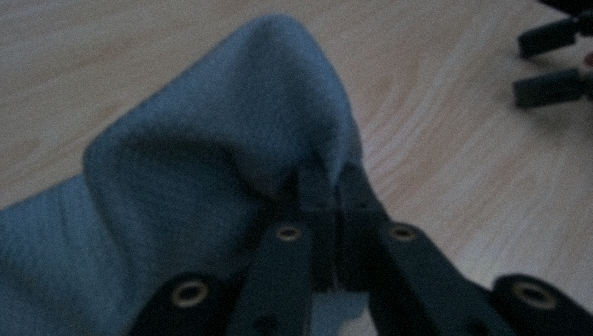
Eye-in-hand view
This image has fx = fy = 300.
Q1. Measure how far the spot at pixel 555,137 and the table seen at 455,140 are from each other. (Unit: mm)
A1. It comes to 86mm.

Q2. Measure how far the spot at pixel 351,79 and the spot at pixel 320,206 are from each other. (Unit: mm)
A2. That's roughly 190mm.

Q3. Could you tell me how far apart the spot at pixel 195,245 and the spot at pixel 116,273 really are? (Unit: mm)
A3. Best guess: 36mm.

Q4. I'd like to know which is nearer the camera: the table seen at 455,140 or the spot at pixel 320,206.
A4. Closer: the spot at pixel 320,206

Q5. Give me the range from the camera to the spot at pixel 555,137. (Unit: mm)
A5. The camera is 232mm from the spot at pixel 555,137.

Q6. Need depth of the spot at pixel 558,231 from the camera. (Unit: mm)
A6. I'd say 185mm.

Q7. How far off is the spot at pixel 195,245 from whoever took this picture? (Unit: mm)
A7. I'd estimate 117mm.

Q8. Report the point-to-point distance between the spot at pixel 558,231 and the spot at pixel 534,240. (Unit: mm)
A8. Around 20mm.

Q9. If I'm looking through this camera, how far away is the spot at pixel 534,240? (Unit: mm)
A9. Its depth is about 180mm.

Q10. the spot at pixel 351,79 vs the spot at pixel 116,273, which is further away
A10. That would be the spot at pixel 351,79.

